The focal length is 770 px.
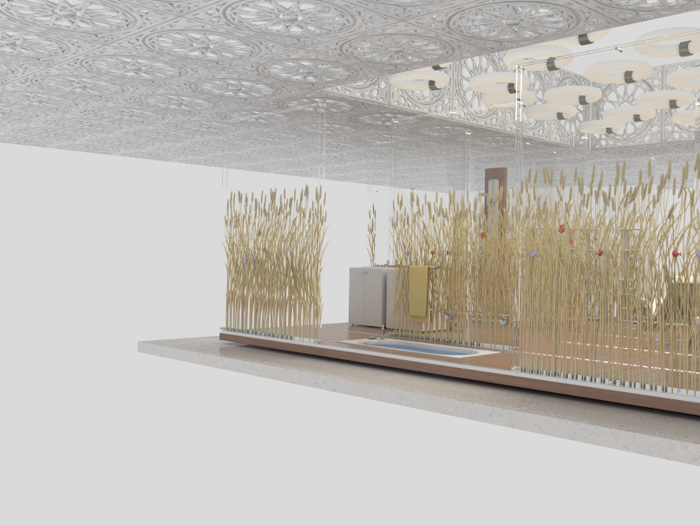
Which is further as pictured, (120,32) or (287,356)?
(287,356)

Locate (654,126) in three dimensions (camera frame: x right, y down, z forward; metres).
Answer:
(2.24, -1.00, 5.64)

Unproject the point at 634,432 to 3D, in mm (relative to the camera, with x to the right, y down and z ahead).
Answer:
(1865, 1114, 5040)

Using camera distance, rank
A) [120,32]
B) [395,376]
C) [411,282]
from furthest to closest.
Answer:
[411,282]
[395,376]
[120,32]

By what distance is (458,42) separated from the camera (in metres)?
6.51

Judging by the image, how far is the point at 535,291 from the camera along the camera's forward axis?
20.8ft

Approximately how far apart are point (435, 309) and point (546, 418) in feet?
9.91

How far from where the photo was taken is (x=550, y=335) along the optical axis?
246 inches

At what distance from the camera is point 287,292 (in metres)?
8.66

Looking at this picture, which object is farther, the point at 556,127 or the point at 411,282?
the point at 411,282

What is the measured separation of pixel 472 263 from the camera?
8364mm

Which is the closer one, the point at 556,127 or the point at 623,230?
the point at 623,230

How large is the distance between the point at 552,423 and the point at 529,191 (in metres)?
1.97

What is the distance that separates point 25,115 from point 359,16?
6521mm

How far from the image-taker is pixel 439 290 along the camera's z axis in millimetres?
8686

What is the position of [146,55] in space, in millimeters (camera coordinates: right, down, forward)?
(-1900, -1933, 7165)

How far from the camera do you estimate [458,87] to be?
10.4m

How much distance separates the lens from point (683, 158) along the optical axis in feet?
18.0

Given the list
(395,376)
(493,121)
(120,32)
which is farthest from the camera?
(493,121)

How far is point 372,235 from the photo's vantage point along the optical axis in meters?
11.2

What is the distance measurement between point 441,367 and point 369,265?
428 cm

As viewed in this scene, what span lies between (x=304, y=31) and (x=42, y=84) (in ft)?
12.4

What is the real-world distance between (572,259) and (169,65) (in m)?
4.28
